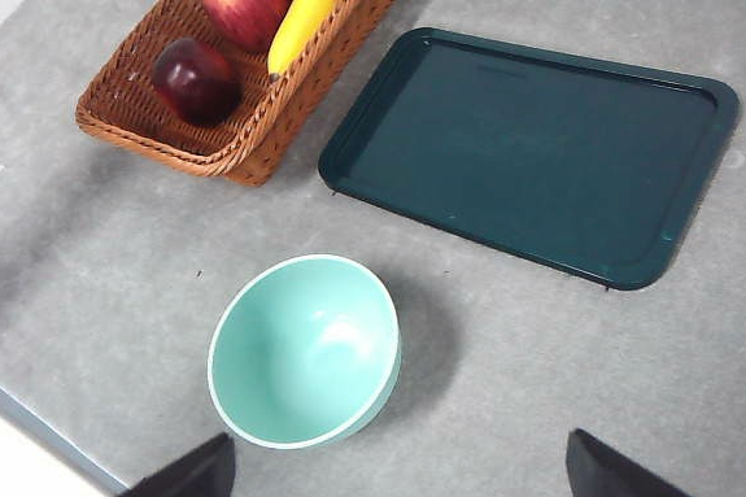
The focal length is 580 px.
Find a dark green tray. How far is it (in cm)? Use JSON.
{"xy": [570, 162], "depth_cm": 40.0}
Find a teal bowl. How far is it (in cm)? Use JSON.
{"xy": [305, 353], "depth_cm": 39.4}
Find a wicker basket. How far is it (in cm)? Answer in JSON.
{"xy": [121, 110], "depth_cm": 51.2}
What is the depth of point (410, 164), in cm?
43.9
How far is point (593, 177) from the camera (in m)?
0.390
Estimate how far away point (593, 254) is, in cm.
36.6
